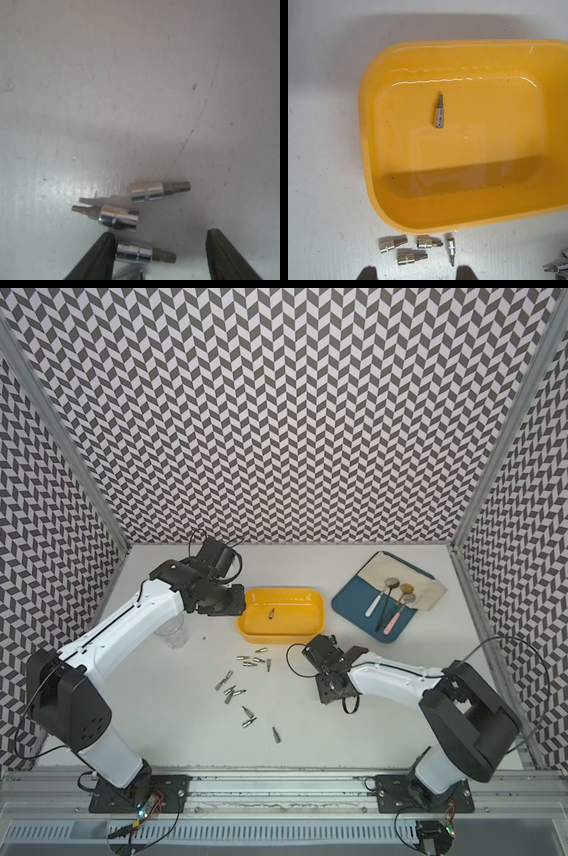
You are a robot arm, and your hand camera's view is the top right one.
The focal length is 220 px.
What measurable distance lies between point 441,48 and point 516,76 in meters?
0.136

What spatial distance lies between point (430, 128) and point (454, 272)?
0.176 metres

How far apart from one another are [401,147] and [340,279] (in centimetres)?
16.2

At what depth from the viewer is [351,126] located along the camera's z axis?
241mm

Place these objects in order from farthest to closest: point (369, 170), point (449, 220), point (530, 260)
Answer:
point (530, 260) → point (449, 220) → point (369, 170)

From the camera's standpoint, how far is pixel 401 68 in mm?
232

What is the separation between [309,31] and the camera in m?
0.226

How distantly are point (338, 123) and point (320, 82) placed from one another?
0.047 metres

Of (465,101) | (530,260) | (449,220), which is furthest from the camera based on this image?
(530,260)

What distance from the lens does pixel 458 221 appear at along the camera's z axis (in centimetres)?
21.8

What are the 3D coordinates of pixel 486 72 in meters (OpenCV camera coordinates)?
(0.070, -0.078, 0.284)

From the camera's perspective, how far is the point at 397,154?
25.8cm

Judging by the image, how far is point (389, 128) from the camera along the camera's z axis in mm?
256

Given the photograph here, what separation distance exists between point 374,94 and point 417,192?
11.9 cm

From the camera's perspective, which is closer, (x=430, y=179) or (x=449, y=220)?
(x=449, y=220)

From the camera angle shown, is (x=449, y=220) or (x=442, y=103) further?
(x=442, y=103)

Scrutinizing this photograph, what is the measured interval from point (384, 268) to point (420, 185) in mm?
103

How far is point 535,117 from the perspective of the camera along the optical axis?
313 millimetres

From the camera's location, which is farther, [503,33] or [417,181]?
[503,33]

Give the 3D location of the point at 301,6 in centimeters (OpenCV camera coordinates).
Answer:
(-14.1, -13.9, 22.5)

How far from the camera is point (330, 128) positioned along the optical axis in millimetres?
234

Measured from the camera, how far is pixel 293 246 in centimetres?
22.4

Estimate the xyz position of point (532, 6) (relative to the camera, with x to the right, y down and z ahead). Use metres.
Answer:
(0.139, -0.171, 0.323)
